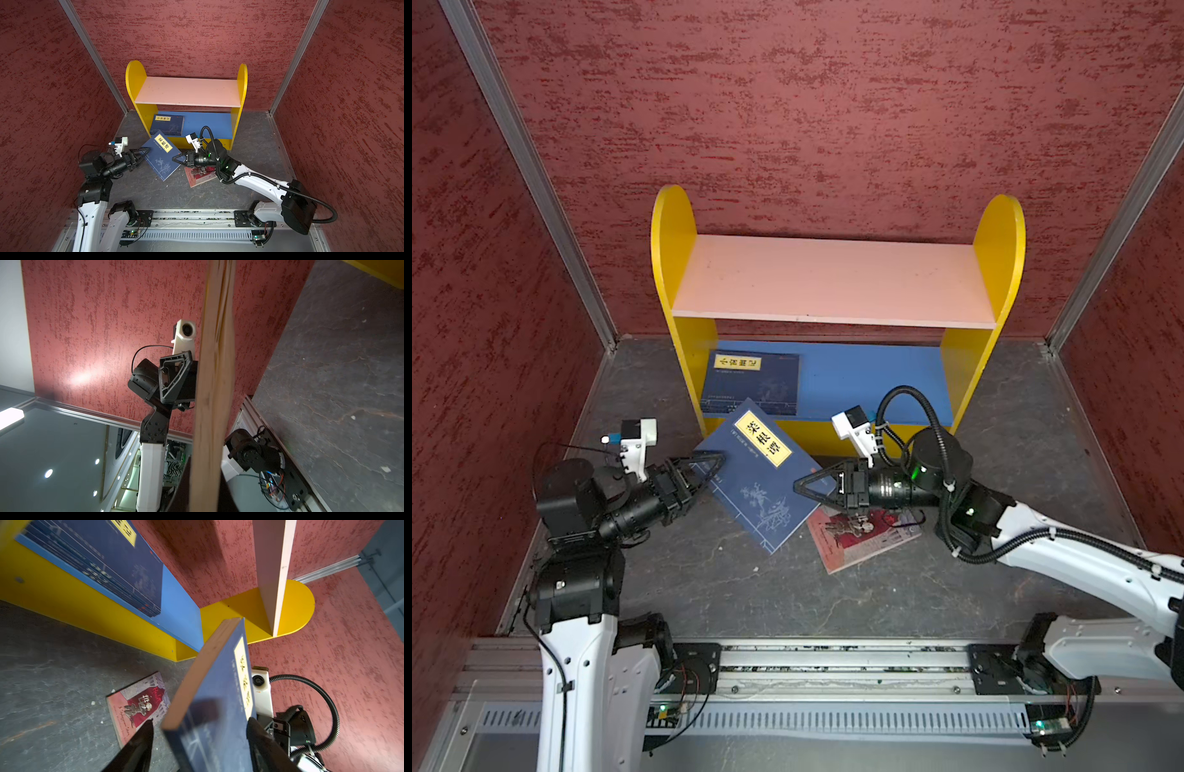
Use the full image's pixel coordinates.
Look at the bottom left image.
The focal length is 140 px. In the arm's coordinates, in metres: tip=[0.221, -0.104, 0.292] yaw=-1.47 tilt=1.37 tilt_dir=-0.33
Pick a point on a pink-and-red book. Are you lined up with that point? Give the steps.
Pink-and-red book: at (140, 705)
Where the gripper would land if lowered straight down: (199, 727)
Error right in the image ≈ 0.206 m (as if seen from straight overhead; perspective puts the point's pixel left of the landing spot)
Error up in the image ≈ 0.094 m
Image right, in the arm's axes = (cos(yaw), sin(yaw)) = (cos(-1.47), sin(-1.47)) = (0.101, -0.995)
Image up, in the arm's axes = (-sin(yaw), cos(yaw)) = (0.995, 0.101)
Move = error right · image right + error up · image up = 0.206 · (0.101, -0.995) + 0.094 · (0.995, 0.101) = (0.114, -0.195) m
Target = tip + move = (0.221, -0.104) + (0.114, -0.195) = (0.335, -0.299) m
Length of the move = √(0.114² + (-0.195)²) = 0.226 m
Lined up (within 0.02 m)? 0.226 ≥ 0.02, so no
